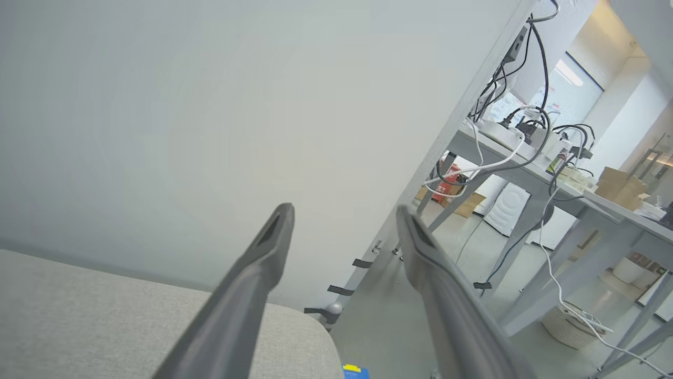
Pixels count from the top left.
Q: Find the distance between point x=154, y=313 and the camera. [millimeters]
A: The distance between the lens and point x=154, y=313 is 322 millimeters.
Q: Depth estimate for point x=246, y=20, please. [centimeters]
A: From the lens, point x=246, y=20 is about 38.3 centimeters away.
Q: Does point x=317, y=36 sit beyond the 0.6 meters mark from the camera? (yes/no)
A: no
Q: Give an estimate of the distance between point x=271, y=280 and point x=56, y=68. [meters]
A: The real-world distance between point x=271, y=280 and point x=56, y=68 is approximately 0.539 meters.
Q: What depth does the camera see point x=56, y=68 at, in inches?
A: Seen from the camera, point x=56, y=68 lies at a depth of 14.5 inches.
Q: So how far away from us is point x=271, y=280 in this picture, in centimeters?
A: Seen from the camera, point x=271, y=280 lies at a depth of 8.3 centimeters.
